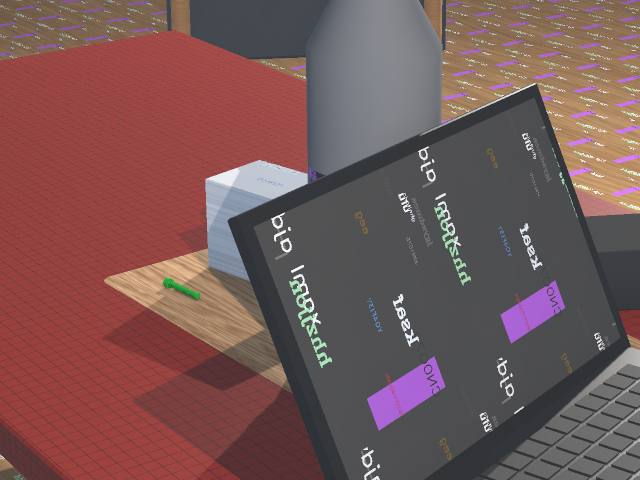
How much distance lies between the point at column 295, row 422 and the bolt at column 180, row 288, point to point, in millimetres? Use a full sentence.
=> The estimated distance from the bolt at column 180, row 288 to the point at column 295, row 422 is 230 mm.
Tell me how far into the scene the bolt at column 180, row 288 sits, measured from the camera. Report lengths in millimetres. Use a full sentence.
=> Relative to the camera, the bolt at column 180, row 288 sits at a depth of 1279 mm.
Distance of the point at column 18, row 392 from the lens, in millimetres? Use a full sentence.
=> The z-distance from the camera to the point at column 18, row 392 is 1129 mm.
I'd like the distance from the camera to the point at column 295, row 422. Report lengths in millimetres. Use a full sentence.
=> The image puts the point at column 295, row 422 at a depth of 1084 mm.
